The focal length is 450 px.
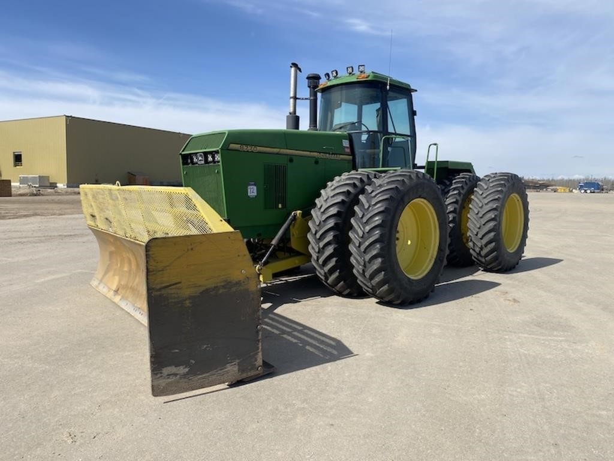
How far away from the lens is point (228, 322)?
10.6 feet

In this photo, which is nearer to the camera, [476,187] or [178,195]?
[178,195]

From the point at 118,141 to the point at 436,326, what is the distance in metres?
38.9

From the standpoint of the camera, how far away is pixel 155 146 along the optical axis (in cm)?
4209

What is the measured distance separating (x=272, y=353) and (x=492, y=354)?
71.9 inches

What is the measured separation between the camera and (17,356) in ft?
12.1

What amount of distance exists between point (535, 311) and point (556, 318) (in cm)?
25

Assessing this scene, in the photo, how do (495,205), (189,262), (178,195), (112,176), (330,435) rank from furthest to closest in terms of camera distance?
(112,176) > (495,205) > (178,195) > (189,262) > (330,435)

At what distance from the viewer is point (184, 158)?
5484 millimetres

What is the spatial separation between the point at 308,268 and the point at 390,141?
240 centimetres

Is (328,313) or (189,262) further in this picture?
(328,313)

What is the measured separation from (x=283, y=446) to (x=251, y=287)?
1152 millimetres

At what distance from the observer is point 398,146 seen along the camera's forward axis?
6742 mm

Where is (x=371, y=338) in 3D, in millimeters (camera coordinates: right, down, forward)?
(580, 968, 4082)

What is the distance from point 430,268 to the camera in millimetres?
5453

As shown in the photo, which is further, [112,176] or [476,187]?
[112,176]

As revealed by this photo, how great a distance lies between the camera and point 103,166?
37375 mm

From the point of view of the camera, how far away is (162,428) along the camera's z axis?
266 centimetres

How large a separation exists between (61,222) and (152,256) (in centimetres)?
1343

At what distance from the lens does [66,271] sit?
6.90 metres

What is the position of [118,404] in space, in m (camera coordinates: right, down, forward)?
(-1.22, 1.12, 2.94)

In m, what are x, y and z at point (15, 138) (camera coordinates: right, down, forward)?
(-23.84, -7.54, 37.16)

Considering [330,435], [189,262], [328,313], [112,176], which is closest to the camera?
[330,435]
